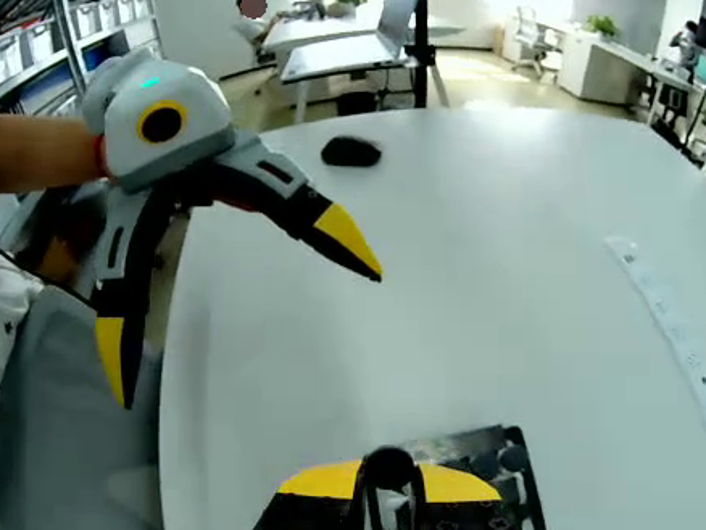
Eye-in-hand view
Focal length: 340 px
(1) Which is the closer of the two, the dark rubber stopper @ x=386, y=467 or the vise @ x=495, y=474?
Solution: The dark rubber stopper
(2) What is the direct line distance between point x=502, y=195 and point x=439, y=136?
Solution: 19.6 cm
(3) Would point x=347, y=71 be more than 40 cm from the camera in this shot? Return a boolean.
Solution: True
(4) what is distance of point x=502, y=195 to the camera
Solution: 46.1 cm
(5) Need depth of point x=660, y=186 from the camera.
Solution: 48.4 cm
